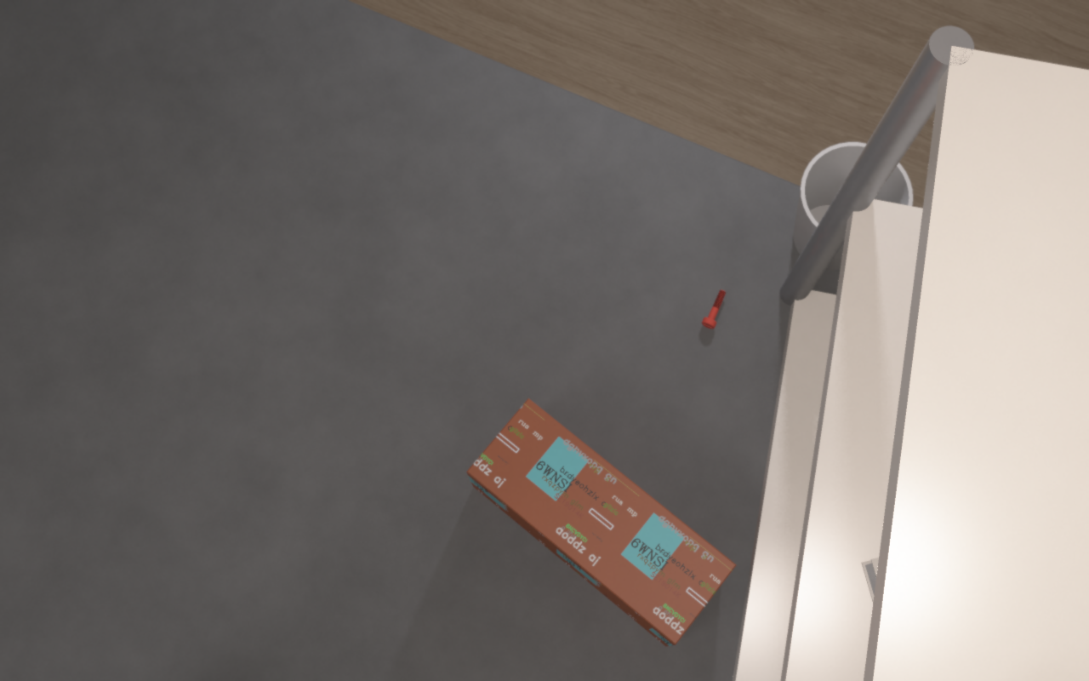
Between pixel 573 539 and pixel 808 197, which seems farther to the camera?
pixel 808 197

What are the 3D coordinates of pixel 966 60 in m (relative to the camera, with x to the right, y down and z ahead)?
(0.205, -0.136, 0.552)

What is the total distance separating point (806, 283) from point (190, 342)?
49.1cm

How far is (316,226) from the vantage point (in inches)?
37.12

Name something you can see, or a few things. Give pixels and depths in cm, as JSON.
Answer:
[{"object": "box", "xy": [600, 523], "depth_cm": 80.1}]

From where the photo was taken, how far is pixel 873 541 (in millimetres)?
671

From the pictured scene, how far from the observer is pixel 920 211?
728 mm

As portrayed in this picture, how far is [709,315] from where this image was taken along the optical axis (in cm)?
91.0

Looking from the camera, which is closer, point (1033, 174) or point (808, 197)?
point (1033, 174)

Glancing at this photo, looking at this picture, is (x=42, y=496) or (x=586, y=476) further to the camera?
(x=42, y=496)

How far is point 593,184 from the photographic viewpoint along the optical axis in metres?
0.951

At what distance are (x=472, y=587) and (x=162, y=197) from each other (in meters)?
0.416

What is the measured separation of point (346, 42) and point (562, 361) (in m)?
0.343

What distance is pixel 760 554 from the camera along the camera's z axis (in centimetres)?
85.1

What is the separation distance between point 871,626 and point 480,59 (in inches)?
25.41

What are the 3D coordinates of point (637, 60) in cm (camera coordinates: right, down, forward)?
(15.1, -45.4, 183.9)

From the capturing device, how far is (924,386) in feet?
1.665

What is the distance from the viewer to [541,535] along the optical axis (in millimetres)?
813
